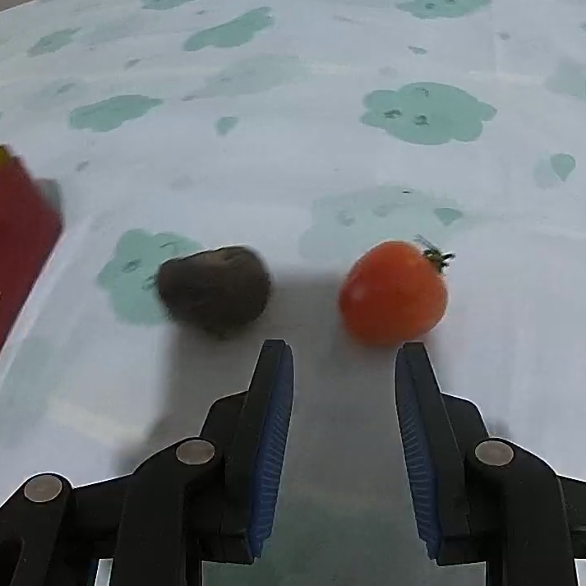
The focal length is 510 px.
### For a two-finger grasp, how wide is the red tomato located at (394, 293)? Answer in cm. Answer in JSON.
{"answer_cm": 3.3}

